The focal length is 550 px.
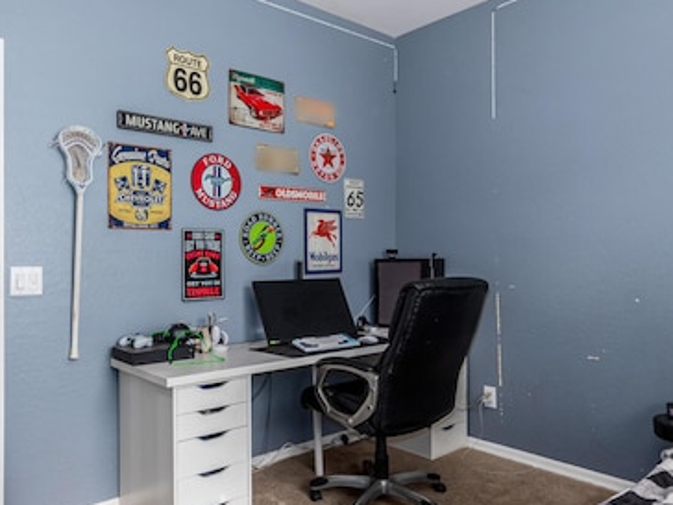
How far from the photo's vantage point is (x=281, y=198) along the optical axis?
320cm

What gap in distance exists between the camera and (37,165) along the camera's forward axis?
2.30 m

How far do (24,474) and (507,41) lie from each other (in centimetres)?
329

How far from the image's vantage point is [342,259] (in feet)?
11.6

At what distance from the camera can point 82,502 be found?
241 centimetres

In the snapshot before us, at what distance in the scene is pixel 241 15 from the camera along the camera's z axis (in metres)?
3.00

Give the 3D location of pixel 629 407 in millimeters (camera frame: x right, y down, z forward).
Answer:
(1445, 769, 2745)

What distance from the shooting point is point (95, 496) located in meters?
2.45

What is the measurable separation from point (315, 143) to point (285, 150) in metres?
0.25

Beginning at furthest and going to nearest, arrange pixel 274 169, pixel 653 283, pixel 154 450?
pixel 274 169
pixel 653 283
pixel 154 450

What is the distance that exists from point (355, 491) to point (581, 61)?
2.49 metres

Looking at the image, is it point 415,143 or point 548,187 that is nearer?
point 548,187

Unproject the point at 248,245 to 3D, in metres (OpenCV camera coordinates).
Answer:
(-0.49, -0.04, 3.03)

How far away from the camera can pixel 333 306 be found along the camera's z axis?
316 cm

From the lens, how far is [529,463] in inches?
122

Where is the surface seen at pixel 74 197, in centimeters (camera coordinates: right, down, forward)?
(-115, -24, 239)

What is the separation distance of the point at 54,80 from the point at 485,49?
237cm

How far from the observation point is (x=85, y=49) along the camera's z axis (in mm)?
2446

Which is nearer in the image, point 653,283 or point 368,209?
point 653,283

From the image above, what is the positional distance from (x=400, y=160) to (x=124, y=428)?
2437mm

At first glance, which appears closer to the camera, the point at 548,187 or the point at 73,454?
the point at 73,454

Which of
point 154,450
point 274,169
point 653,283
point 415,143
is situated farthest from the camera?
point 415,143

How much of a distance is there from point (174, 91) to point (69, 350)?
1.33 meters
